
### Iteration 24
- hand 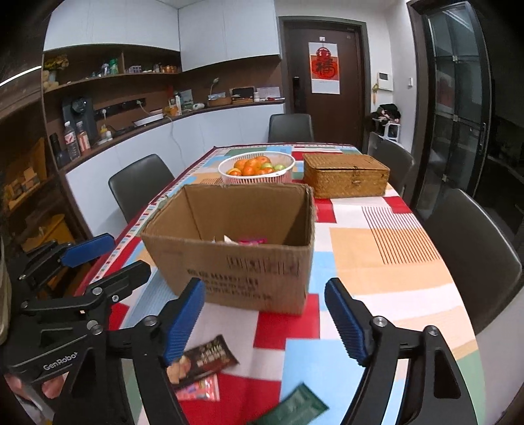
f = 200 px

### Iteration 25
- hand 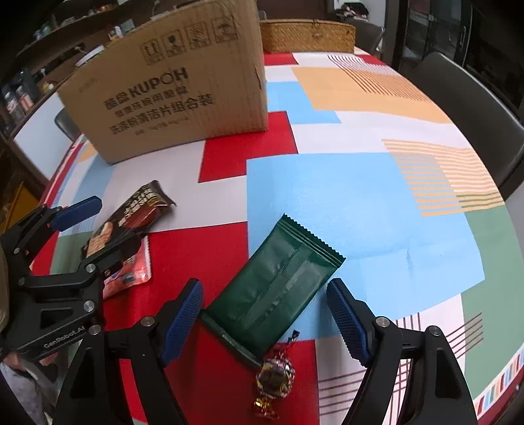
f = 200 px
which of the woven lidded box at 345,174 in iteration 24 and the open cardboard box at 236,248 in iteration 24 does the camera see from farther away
woven lidded box
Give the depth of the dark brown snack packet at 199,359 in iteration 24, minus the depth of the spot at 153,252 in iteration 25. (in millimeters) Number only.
69
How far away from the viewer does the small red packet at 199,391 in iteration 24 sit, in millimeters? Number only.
188
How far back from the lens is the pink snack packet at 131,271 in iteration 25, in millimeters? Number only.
134
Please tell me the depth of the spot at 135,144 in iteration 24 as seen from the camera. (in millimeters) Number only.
1058
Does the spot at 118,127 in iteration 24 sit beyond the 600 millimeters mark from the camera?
yes
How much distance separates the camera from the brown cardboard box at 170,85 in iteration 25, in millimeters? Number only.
136
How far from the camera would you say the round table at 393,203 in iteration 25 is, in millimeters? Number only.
148
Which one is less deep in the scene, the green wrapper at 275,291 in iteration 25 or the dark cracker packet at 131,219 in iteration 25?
green wrapper
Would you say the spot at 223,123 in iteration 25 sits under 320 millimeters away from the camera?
yes
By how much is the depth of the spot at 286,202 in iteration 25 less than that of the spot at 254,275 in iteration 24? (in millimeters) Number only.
78
